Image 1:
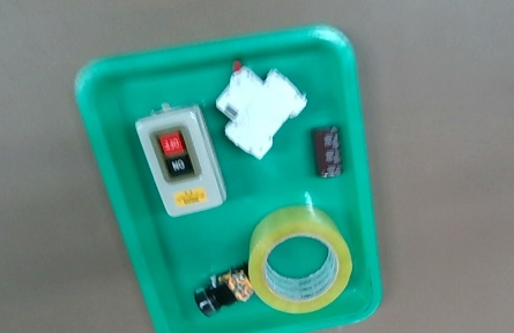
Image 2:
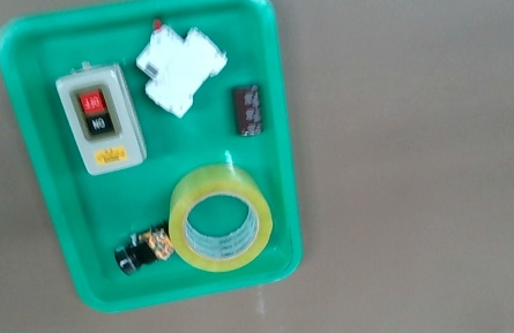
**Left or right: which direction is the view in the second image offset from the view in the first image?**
Right.

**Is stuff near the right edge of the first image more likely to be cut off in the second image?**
No.

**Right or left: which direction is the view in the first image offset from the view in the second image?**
Left.

